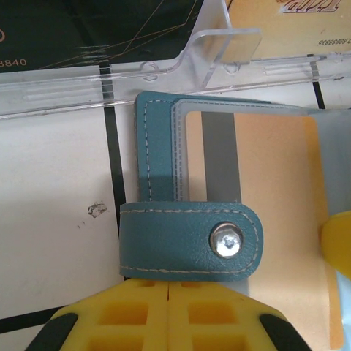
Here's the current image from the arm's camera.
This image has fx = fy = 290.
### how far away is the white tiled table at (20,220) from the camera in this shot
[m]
About 0.089 meters.

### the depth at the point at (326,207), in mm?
About 112 millimeters.

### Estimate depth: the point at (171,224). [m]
About 0.075 meters.

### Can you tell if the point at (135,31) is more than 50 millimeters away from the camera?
Yes.

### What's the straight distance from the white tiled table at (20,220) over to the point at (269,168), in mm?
About 88 millimeters.

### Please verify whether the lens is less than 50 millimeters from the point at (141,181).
No.

